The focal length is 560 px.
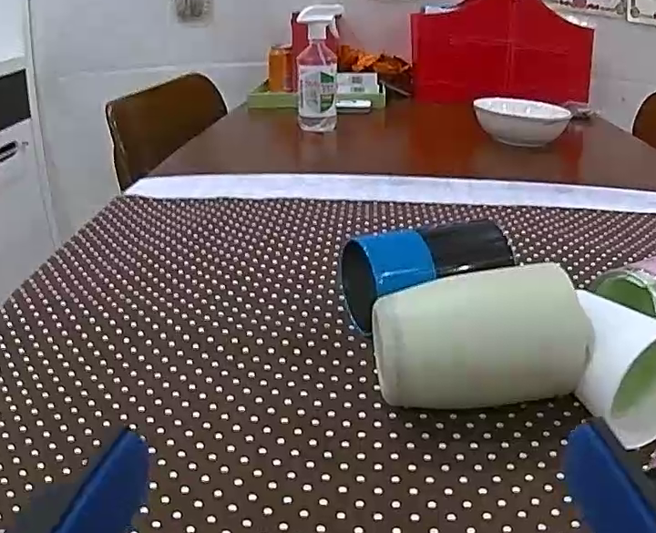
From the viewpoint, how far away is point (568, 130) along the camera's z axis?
98.1 cm

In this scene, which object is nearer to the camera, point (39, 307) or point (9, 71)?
point (39, 307)

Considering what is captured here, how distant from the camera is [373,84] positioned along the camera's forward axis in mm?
1225

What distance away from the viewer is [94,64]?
1412 mm

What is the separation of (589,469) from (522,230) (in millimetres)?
467

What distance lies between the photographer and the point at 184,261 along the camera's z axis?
18.95 inches

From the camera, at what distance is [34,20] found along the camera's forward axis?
1.360m

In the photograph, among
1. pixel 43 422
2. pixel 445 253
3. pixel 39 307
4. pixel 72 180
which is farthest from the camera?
pixel 72 180

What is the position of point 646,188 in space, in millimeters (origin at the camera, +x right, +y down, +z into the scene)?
(434, -109, 675)

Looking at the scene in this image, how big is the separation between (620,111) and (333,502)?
1458mm

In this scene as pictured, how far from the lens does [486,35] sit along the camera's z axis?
112.2 centimetres

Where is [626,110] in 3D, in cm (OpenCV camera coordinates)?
(81.5, -43.3, 134.5)

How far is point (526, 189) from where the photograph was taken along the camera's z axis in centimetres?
64.6

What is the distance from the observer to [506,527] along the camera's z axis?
23.2 centimetres

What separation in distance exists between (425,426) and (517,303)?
0.084 meters

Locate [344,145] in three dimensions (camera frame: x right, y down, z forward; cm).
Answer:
(2.5, -18.4, 83.9)

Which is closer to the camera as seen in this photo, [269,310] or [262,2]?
[269,310]

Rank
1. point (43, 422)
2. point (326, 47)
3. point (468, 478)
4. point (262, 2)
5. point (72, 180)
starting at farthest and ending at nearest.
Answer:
1. point (72, 180)
2. point (262, 2)
3. point (326, 47)
4. point (43, 422)
5. point (468, 478)

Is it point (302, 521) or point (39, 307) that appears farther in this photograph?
point (39, 307)

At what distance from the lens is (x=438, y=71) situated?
3.869ft

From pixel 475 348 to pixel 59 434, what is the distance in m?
0.236

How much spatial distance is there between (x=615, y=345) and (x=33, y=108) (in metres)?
1.651

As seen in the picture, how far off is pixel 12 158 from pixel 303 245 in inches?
49.47
